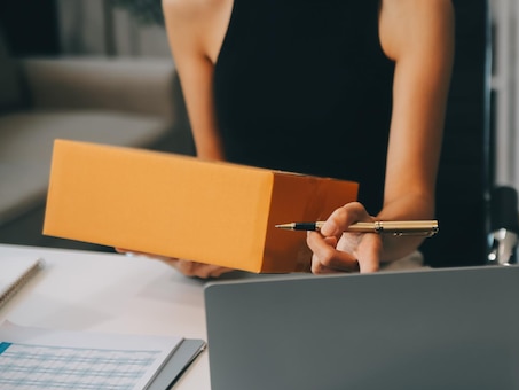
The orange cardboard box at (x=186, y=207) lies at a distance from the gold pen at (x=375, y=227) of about 0.20 m.
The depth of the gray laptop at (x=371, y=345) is 1.19 m.
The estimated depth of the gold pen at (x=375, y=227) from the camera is 1.34 m.
